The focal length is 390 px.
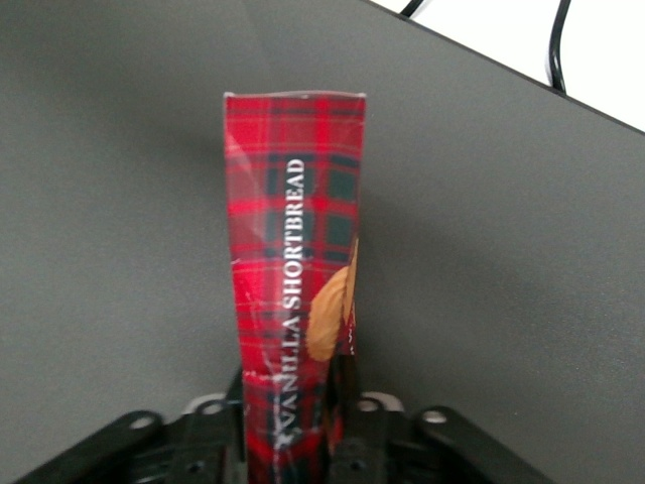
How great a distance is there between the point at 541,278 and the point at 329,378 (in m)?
0.16

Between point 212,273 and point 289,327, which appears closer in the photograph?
point 289,327

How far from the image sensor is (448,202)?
8.51 inches

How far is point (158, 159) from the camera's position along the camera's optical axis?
0.692ft

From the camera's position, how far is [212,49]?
0.22m

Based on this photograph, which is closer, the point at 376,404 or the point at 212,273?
the point at 376,404

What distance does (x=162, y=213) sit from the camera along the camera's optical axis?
208 millimetres

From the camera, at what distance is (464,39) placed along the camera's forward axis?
0.23 m

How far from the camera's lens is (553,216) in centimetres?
21.9

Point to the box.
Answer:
(291, 252)

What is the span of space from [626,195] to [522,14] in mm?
123

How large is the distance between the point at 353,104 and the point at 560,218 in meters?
0.18

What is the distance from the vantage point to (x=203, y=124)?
8.43 inches

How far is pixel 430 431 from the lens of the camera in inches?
4.08

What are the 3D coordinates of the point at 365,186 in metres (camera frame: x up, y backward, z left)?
(0.034, -0.215, -0.022)

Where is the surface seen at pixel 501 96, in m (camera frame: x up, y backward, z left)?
(0.087, -0.224, -0.102)

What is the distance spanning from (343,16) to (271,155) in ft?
0.56

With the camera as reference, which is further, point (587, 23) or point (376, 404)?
point (587, 23)
